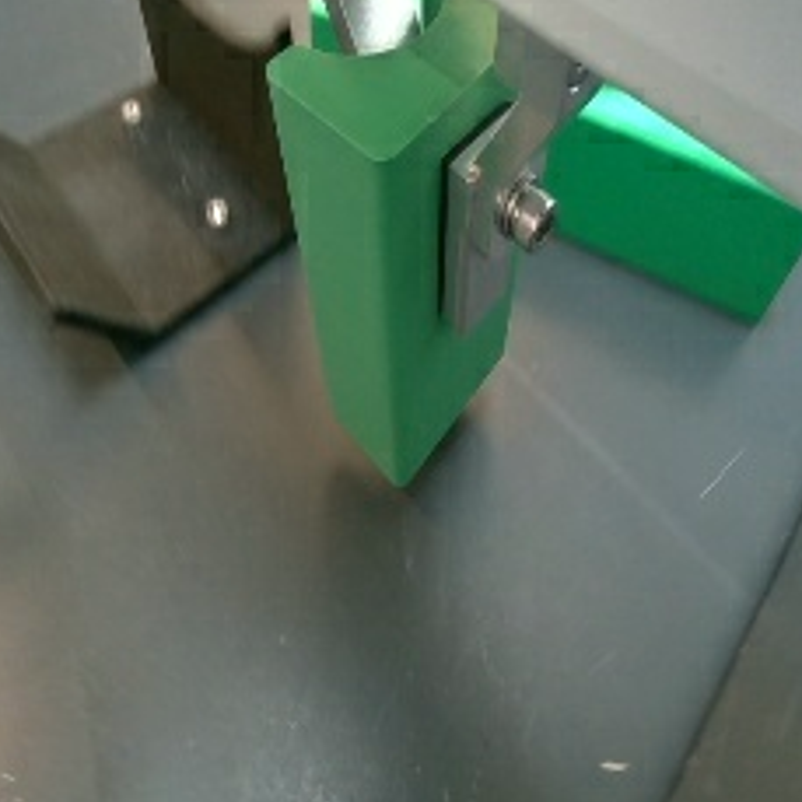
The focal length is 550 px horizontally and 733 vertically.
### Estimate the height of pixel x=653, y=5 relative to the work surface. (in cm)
14.6 cm

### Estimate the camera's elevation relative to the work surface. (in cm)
17.5 cm

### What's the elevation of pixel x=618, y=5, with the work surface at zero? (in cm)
14.4 cm

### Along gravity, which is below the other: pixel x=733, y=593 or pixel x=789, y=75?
pixel x=733, y=593

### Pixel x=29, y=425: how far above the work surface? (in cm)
0.0 cm

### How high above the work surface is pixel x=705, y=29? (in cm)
14.6 cm

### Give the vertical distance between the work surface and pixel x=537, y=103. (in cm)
11.3 cm

